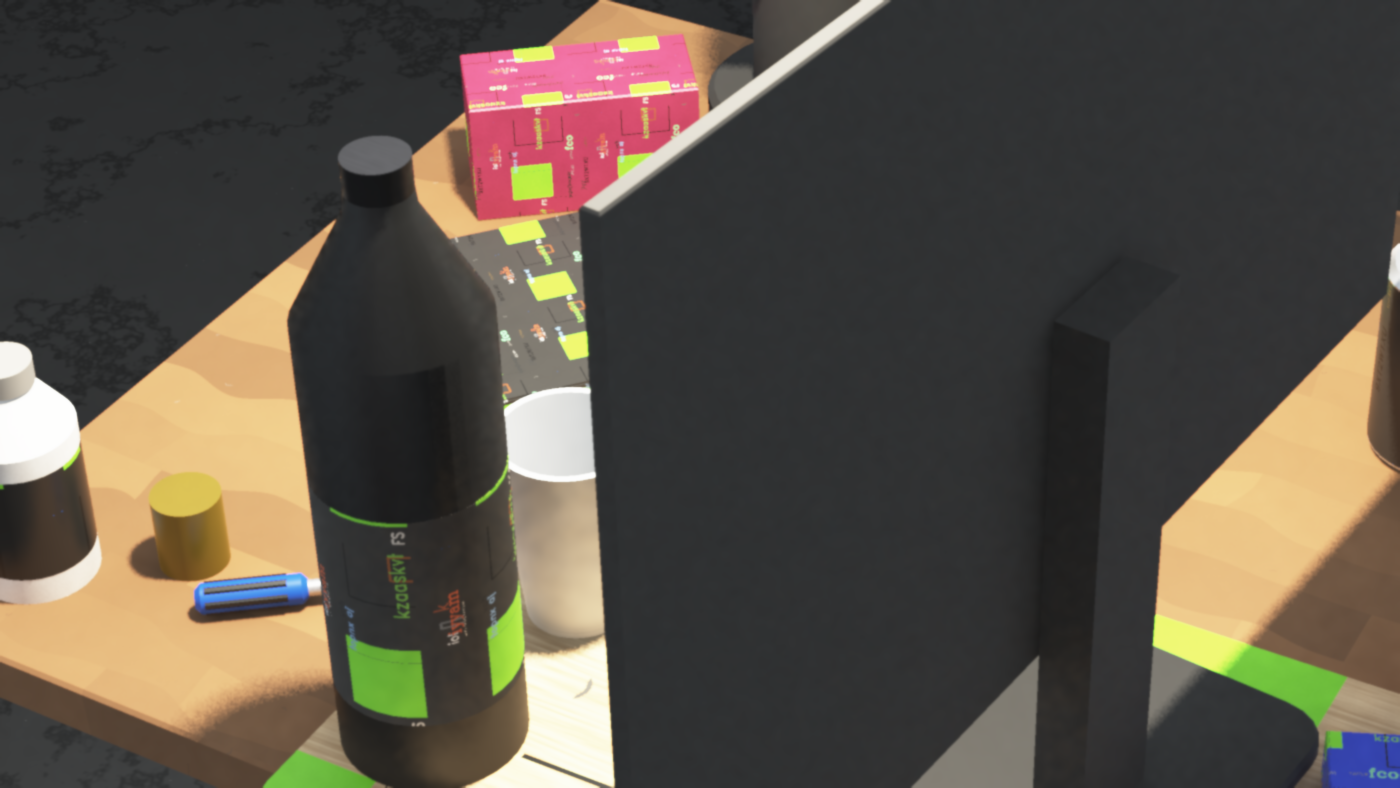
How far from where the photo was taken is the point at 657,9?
3.812m

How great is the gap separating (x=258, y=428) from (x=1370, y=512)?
0.573m

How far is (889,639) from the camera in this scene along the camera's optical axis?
1205 mm

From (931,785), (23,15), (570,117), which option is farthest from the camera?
(23,15)

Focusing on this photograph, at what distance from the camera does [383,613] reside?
4.491 ft

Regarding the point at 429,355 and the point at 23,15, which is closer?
the point at 429,355

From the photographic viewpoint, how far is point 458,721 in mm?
1409

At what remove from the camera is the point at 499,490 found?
1362 millimetres

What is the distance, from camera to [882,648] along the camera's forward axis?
1.203 meters

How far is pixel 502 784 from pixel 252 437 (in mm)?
304

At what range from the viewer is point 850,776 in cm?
121.8

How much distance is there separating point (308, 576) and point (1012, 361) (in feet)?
1.565

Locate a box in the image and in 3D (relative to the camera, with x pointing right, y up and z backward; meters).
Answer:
[570,119], at (-0.073, 0.155, -1.780)

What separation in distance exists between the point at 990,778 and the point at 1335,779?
5.95 inches

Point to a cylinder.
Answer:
(190, 526)

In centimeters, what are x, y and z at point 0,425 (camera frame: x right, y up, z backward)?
(-33.1, -1.5, -149.4)

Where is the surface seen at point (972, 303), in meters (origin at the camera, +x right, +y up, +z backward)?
(0.100, 0.033, -1.166)

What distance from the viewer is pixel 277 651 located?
151.2 cm

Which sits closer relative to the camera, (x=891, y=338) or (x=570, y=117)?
(x=891, y=338)
